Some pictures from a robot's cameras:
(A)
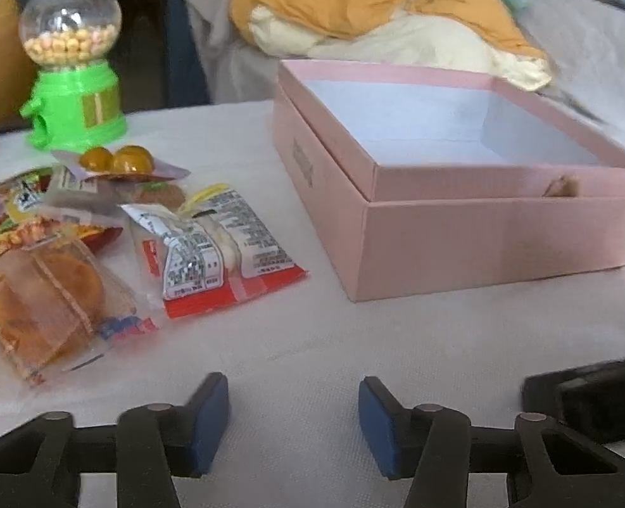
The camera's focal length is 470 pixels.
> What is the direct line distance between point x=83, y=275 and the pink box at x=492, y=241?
Around 182 millimeters, point to point.
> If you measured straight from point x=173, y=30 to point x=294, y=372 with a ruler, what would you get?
Roughly 1520 millimeters.
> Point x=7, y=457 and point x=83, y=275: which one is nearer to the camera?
Point x=7, y=457 is the nearer one.
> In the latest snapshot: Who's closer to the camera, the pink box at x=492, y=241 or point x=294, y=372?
Looks like point x=294, y=372.
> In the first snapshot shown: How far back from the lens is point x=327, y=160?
Roughly 225 millimeters from the viewpoint.
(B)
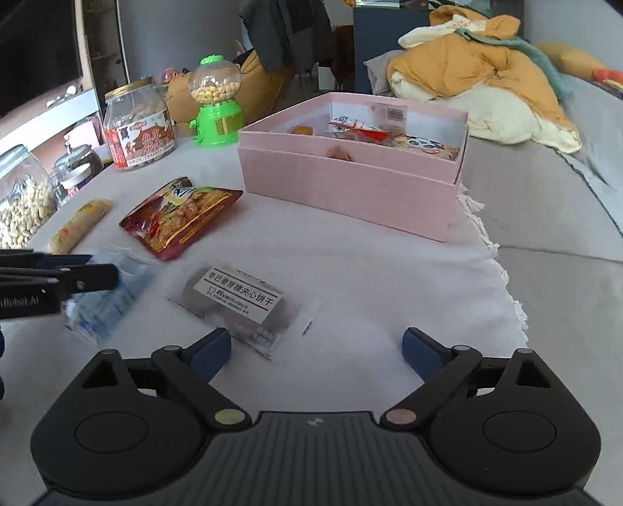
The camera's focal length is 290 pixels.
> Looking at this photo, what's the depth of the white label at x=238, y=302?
Looks like 181 millimeters.
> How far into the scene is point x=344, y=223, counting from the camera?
I'd say 239 millimeters.
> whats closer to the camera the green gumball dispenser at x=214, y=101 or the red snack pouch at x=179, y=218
The nearer one is the red snack pouch.
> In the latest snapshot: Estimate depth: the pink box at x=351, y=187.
Looks like 225 millimeters.
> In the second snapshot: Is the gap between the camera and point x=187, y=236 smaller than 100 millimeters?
No
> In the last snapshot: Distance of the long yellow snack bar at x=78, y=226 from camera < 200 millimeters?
No
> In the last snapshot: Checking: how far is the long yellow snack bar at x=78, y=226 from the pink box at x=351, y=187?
Best guess: 297 millimeters.
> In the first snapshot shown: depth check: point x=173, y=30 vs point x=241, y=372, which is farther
Point x=173, y=30 is farther.
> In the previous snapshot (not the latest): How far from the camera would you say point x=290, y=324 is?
I'd say 199 millimeters.
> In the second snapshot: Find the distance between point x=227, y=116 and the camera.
Maybe 397 millimeters.
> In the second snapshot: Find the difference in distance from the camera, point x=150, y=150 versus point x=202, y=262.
Point x=150, y=150 sits 175 millimeters further back.
